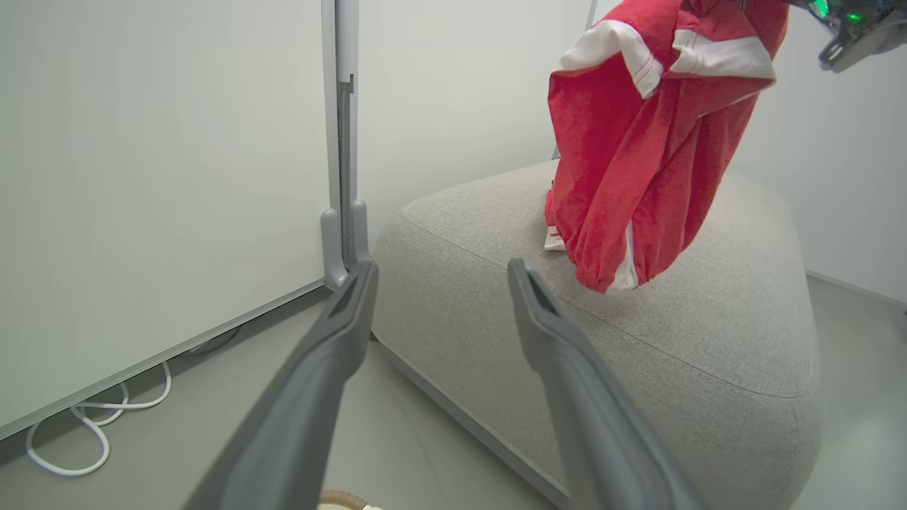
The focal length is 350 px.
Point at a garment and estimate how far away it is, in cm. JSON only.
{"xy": [662, 73], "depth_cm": 23.8}
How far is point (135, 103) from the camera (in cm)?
42.3
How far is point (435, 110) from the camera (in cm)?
86.4
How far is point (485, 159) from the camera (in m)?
1.126
